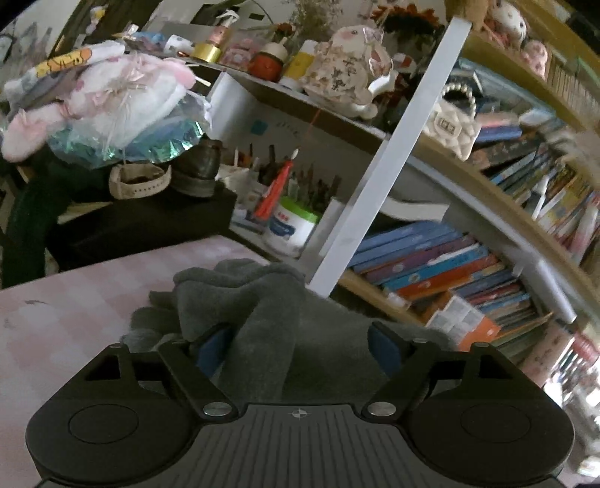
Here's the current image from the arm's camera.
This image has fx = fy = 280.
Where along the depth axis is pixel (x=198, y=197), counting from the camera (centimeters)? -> 41.5
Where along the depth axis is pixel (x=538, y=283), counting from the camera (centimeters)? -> 40.8
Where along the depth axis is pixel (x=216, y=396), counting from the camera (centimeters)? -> 6.3
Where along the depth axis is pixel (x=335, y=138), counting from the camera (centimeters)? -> 70.7
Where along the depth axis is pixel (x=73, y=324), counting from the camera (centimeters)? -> 15.4
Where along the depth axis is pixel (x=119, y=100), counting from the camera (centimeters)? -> 25.3
